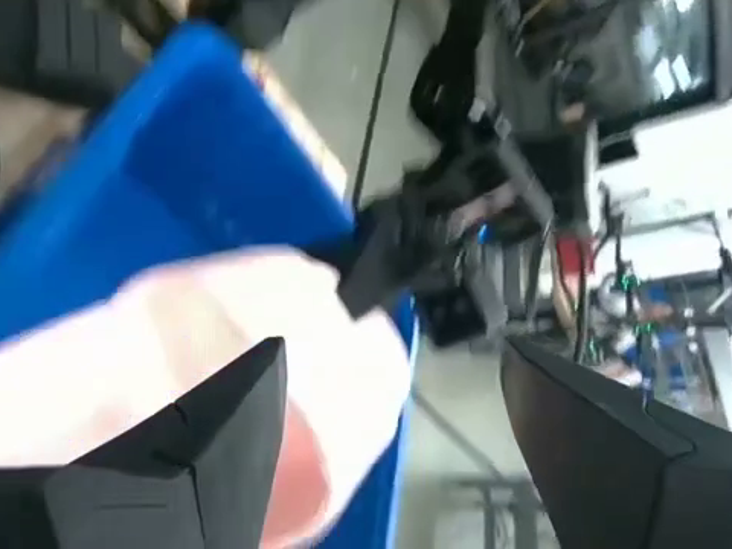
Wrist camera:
For this image, determine the depth of the point at (x=500, y=412). Report lengths in mm.
Approx. 4228mm
Need depth of the point at (x=173, y=443) from the camera. Report lengths in mm.
Approx. 63mm
From the camera, how far is the point at (x=356, y=246)? Report lengths in mm.
Approx. 291mm
In three-dimensional space, how far apart are the point at (x=160, y=243) and the point at (x=173, y=443)? Report lengths in mm.
Approx. 557mm
Of the point at (x=458, y=464) and the point at (x=38, y=224), which sits deeper in the scene?
The point at (x=458, y=464)
Estimate the distance between the camera and the point at (x=160, y=243). Report lengths in mm.
Approx. 574mm
